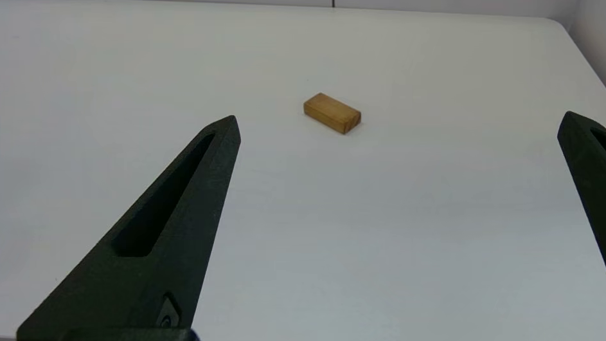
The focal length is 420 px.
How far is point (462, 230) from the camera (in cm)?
34.9
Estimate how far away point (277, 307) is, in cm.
29.4
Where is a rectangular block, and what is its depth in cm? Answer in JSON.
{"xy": [325, 109], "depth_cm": 44.1}
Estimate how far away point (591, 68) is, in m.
0.562
